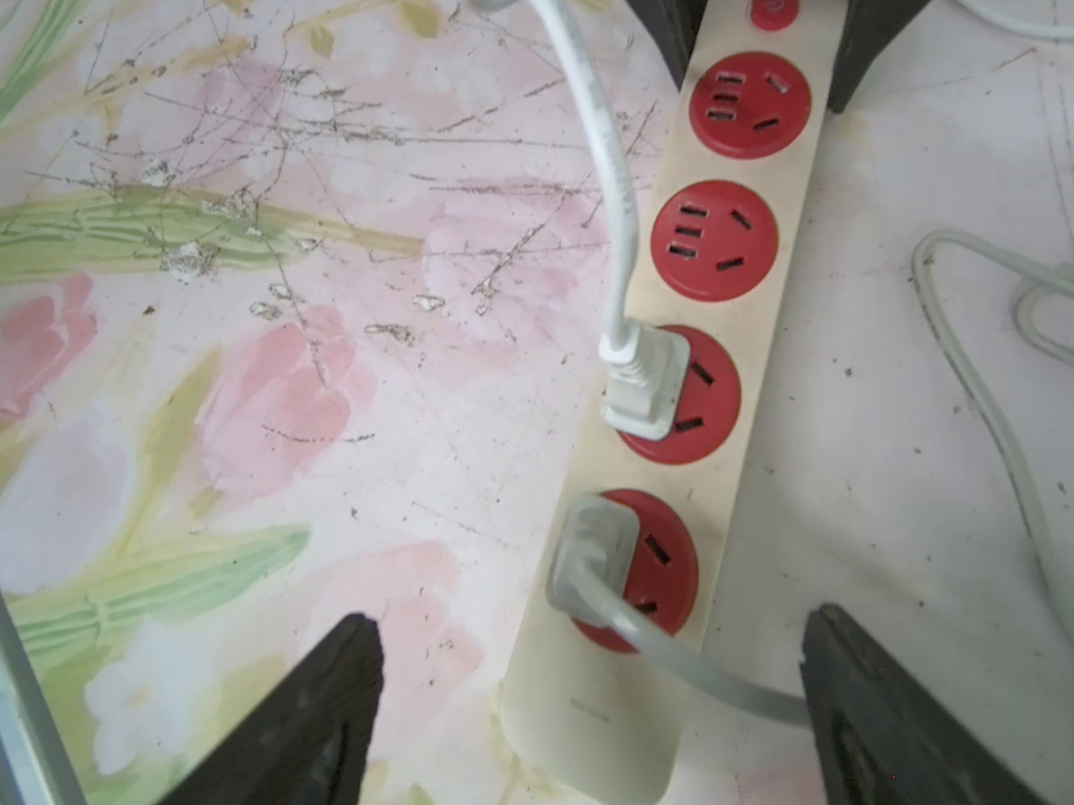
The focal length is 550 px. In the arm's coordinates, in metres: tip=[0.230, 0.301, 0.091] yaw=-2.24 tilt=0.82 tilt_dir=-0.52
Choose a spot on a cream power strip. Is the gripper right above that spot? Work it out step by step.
Cream power strip: at (616, 727)
Where the gripper would land: (602, 625)
Gap right in the picture ≈ -0.001 m
Gap up in the picture ≈ -0.024 m
Picture right, in the arm's axes = (cos(yaw), sin(yaw)) = (cos(-2.24), sin(-2.24)) = (-0.620, -0.784)
Picture up, in the arm's axes = (-sin(yaw), cos(yaw)) = (0.784, -0.620)
Move = gap right × picture right + gap up × picture up = -0.001 × (-0.620, -0.784) + (-0.024) × (0.784, -0.620) = (-0.018, 0.016) m
New position = tip + move = (0.230, 0.301) + (-0.018, 0.016) = (0.212, 0.317) m
Distance to move = √((-0.018)² + 0.016²) = 0.024 m
Lined up (within 0.02 m)? 0.024 ≥ 0.02, so no
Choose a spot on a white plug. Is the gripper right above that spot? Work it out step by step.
White plug: at (645, 386)
Where the gripper would land: (602, 625)
Gap right in the picture ≈ 0.011 m
Gap up in the picture ≈ 0.048 m
Picture right, in the arm's axes = (cos(yaw), sin(yaw)) = (cos(-2.24), sin(-2.24)) = (-0.620, -0.784)
Picture up, in the arm's axes = (-sin(yaw), cos(yaw)) = (0.784, -0.620)
Move = gap right × picture right + gap up × picture up = 0.011 × (-0.620, -0.784) + 0.048 × (0.784, -0.620) = (0.031, -0.038) m
New position = tip + move = (0.230, 0.301) + (0.031, -0.038) = (0.261, 0.263) m
Distance to move = √(0.031² + (-0.038)²) = 0.049 m
Lined up (within 0.02 m)? 0.049 ≥ 0.02, so no
